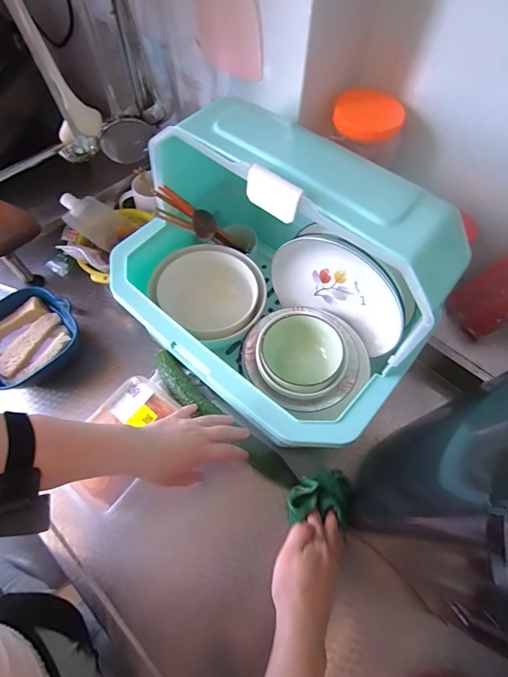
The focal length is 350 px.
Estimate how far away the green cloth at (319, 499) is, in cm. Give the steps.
Edge pixels: (286, 499), (348, 499)
Physical size ≈ 8.2 cm
Size in pixels = 348 − 286 = 62 px
Depth = focal length × physical size ÷ size in pixels = 350 × 8.2 ÷ 62 = 46.3 cm
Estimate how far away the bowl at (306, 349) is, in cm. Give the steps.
Edge pixels: (255, 354), (346, 354)
Physical size ≈ 12.4 cm
Size in pixels = 346 − 255 = 91 px
Depth = focal length × physical size ÷ size in pixels = 350 × 12.4 ÷ 91 = 47.7 cm
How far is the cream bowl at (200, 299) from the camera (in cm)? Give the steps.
Edge pixels: (147, 293), (267, 293)
Physical size ≈ 18.8 cm
Size in pixels = 267 − 147 = 120 px
Depth = focal length × physical size ÷ size in pixels = 350 × 18.8 ÷ 120 = 54.8 cm
